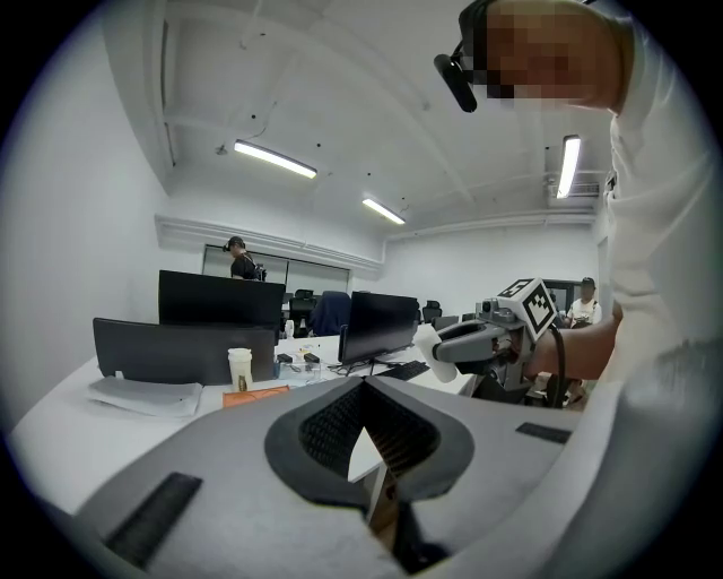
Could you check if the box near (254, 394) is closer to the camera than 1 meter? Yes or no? yes
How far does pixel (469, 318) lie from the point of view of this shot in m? 2.61
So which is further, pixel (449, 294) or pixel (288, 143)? pixel (449, 294)
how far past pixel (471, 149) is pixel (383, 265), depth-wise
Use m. 3.07
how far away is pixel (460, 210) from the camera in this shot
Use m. 3.39
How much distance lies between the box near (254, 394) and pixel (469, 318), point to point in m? 3.07
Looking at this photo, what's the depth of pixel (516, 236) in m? 2.62
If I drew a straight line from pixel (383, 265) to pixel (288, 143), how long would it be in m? 3.74
